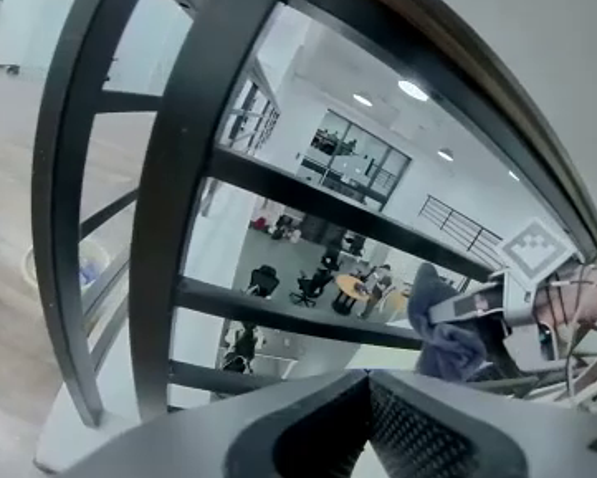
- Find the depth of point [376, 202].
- About 921.1 cm.
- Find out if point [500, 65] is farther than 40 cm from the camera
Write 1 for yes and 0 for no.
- 0
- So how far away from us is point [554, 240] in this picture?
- About 16.6 cm.
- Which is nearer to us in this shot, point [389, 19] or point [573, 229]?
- Point [389, 19].
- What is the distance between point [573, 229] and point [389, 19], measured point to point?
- About 56.0 cm.
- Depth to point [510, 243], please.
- About 20.2 cm.
